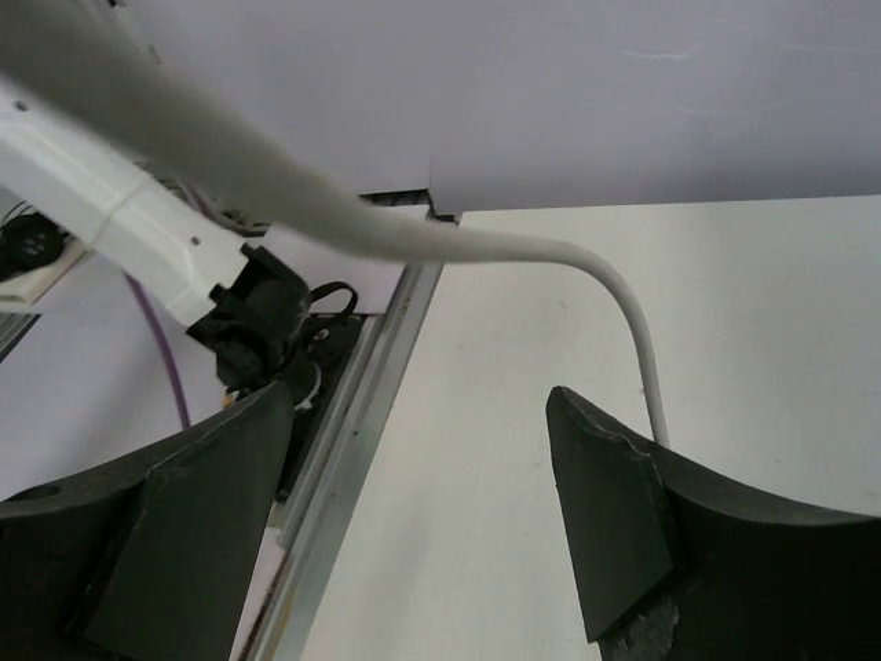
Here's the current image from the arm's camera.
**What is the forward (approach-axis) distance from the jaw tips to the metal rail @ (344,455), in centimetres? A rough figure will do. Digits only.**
13

